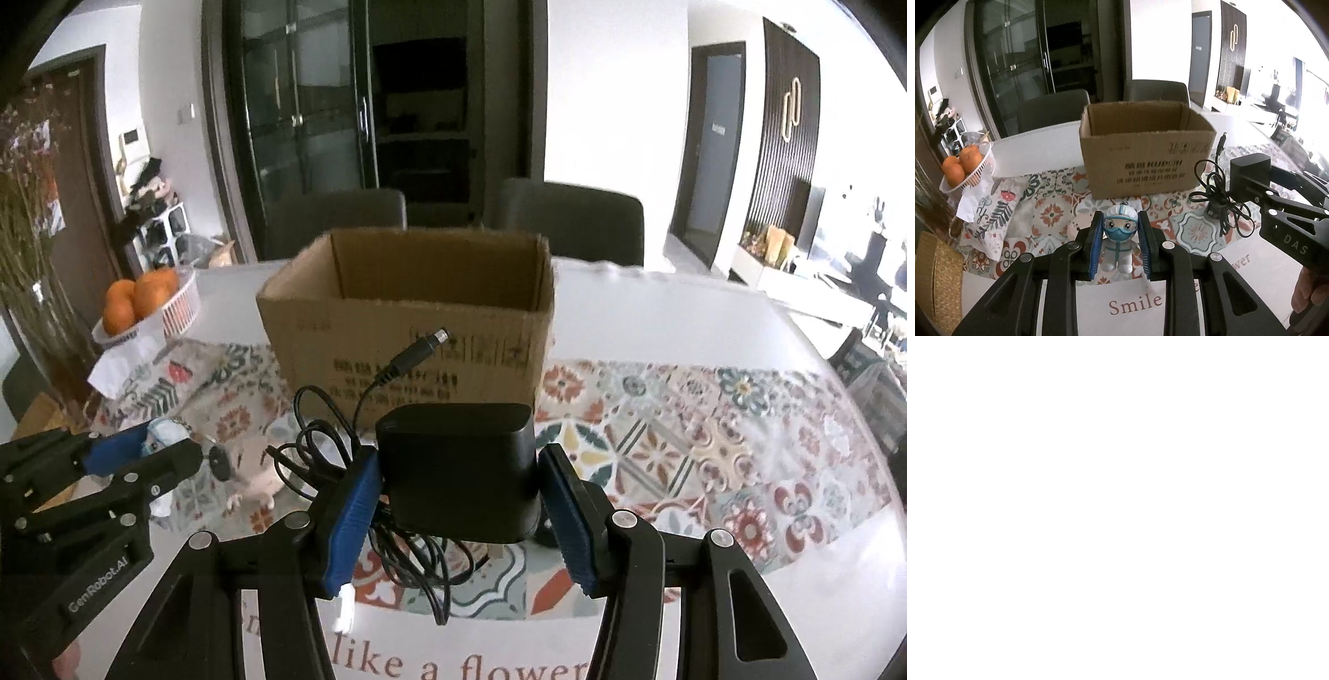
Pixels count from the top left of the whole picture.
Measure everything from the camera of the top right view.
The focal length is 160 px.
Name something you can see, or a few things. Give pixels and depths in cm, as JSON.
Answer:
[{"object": "floral pouch", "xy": [993, 217], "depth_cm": 23.5}, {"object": "open cardboard box", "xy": [1145, 154], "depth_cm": 25.4}, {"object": "small figurine", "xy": [1121, 239], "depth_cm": 10.2}]

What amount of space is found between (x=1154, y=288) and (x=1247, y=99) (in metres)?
3.524

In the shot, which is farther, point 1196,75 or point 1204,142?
point 1196,75

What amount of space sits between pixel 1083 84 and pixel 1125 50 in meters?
0.787

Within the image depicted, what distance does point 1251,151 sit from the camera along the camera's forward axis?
450 mm

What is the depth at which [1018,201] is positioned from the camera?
1.035 ft

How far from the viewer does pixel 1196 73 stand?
9.176 ft

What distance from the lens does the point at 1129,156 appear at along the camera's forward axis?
253 mm

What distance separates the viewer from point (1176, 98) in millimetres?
773

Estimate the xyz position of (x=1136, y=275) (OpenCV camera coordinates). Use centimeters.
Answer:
(2.6, 16.1, 22.0)

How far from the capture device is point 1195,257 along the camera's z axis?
6.6 cm

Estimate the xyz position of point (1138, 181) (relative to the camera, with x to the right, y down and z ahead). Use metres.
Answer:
(0.035, 0.012, 0.300)

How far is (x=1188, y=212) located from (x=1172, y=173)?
0.297 feet

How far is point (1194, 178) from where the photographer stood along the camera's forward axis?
311mm

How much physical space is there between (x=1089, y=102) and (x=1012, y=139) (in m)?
0.371

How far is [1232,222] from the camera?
268mm

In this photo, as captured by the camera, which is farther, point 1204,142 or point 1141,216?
point 1204,142

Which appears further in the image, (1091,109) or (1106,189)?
(1091,109)
